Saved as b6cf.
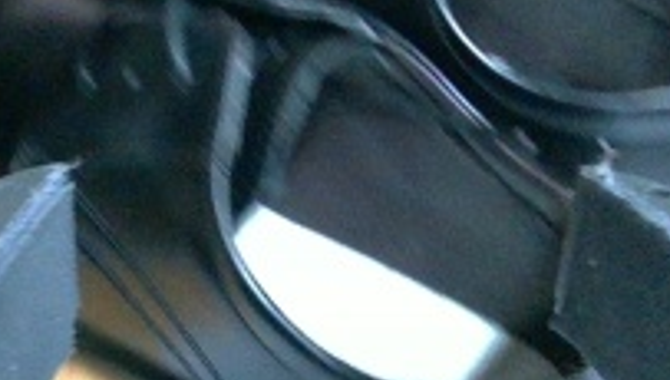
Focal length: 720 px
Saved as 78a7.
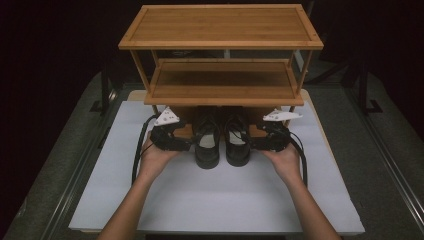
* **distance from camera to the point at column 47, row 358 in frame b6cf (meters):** 0.084
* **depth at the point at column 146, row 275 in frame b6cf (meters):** 0.161
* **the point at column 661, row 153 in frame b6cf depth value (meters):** 0.186
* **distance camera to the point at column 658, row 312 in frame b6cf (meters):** 0.084
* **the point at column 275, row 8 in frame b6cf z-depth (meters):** 0.178
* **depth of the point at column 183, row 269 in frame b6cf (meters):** 0.155
